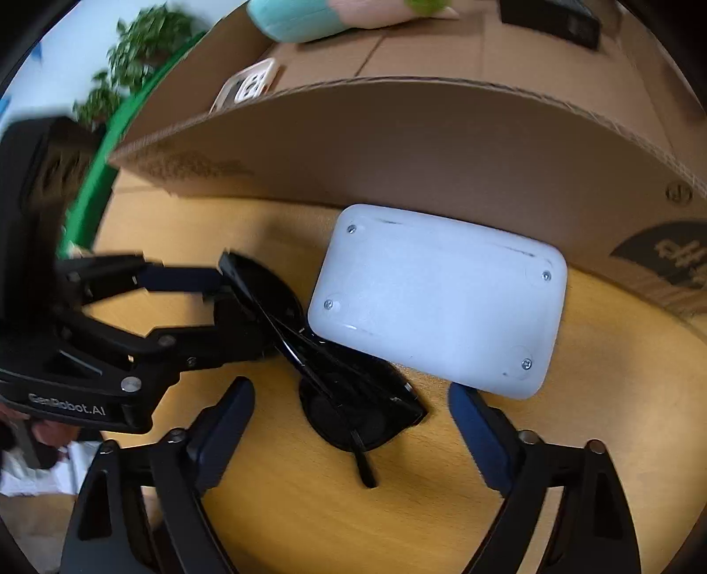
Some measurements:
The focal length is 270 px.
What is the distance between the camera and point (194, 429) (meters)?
0.072
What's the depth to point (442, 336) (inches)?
4.0
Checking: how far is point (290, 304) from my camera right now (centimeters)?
14.2
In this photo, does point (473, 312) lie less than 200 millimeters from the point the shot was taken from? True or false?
true
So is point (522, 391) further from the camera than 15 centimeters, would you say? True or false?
false
